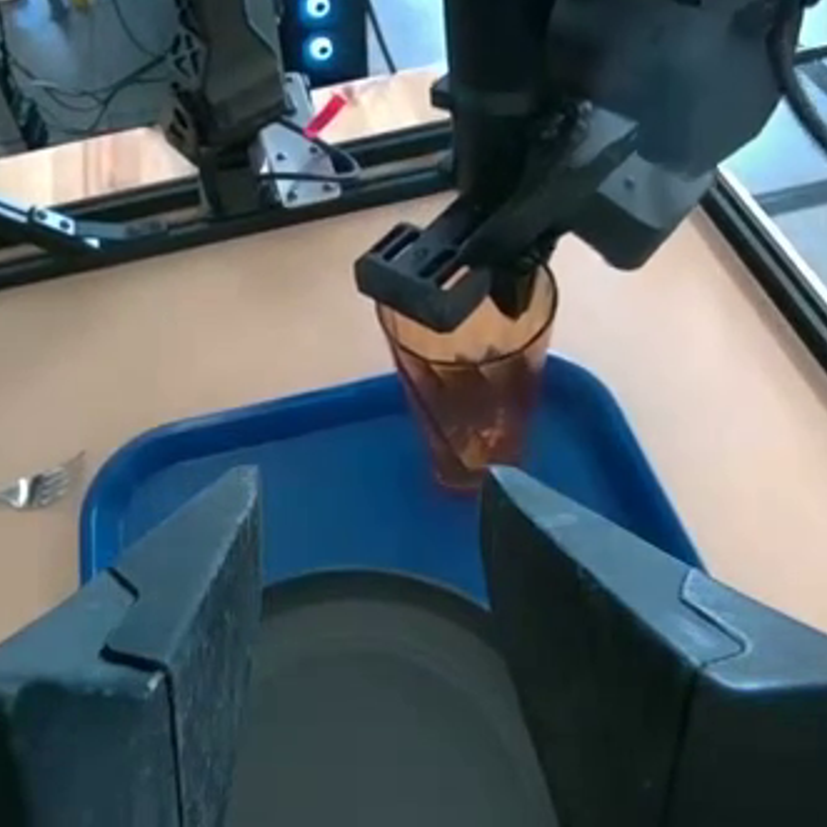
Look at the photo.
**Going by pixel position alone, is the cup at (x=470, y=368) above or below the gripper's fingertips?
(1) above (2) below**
1

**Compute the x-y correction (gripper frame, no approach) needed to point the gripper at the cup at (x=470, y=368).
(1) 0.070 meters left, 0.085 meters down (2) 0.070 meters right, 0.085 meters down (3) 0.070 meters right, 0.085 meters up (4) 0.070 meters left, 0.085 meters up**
2

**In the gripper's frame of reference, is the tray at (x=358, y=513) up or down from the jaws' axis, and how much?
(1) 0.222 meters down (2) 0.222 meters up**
1

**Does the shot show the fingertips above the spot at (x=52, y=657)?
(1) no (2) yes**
2

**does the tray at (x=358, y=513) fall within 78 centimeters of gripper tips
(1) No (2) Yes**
2

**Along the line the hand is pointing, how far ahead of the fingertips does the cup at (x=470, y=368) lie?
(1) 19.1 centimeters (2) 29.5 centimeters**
2

